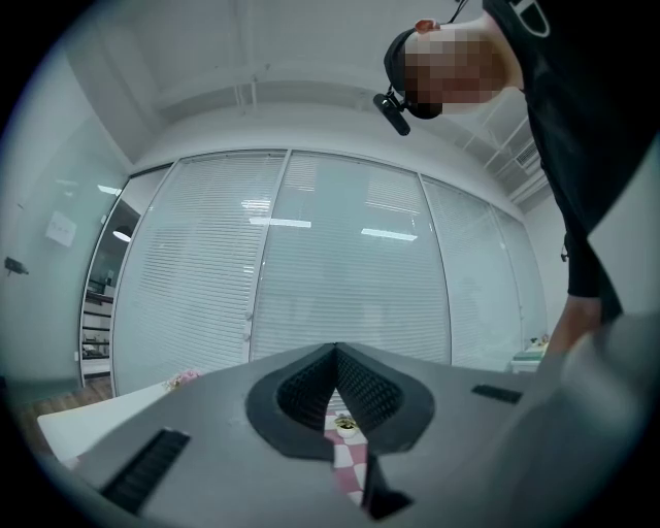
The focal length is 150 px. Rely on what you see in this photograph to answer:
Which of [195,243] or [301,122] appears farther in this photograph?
[301,122]

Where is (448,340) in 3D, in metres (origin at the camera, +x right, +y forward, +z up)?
(0.662, 0.703, -0.433)

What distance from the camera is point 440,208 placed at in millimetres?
1073

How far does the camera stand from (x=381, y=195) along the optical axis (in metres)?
1.02

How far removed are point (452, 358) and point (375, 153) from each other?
1.67 meters

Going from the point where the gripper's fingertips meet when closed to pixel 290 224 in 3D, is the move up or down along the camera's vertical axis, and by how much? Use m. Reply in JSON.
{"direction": "up", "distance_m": 0.278}

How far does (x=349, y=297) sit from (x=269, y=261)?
1.415 feet

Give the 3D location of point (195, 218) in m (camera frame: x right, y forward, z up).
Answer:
(-0.853, 0.779, 0.291)

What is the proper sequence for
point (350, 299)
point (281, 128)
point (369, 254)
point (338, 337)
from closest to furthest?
point (338, 337) → point (350, 299) → point (369, 254) → point (281, 128)

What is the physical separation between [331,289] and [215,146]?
1.69 m

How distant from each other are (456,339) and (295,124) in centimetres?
229.6

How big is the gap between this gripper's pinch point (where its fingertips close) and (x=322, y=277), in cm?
64.5

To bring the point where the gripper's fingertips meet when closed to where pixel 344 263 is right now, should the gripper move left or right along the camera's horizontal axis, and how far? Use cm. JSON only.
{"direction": "right", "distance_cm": 6.6}

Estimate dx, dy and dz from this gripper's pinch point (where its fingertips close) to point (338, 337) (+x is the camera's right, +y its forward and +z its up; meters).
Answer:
(0.029, 0.549, -0.278)

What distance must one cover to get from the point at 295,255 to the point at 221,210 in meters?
0.58

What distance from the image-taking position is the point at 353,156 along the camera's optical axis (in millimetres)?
1115

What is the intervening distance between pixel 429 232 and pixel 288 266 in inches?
37.14

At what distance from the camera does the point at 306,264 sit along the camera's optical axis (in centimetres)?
77.0

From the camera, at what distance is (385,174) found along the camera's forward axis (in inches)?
44.30

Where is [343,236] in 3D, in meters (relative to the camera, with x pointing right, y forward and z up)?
(0.074, 0.856, 0.153)

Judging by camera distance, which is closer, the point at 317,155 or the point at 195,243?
the point at 195,243

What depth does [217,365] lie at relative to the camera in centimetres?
52.8

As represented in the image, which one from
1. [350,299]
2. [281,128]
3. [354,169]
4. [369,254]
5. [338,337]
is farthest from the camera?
[281,128]

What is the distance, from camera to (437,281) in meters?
0.83

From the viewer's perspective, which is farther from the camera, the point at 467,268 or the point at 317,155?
the point at 317,155

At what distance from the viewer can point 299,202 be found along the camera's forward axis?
0.91m

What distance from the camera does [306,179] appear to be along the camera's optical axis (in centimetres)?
99.3
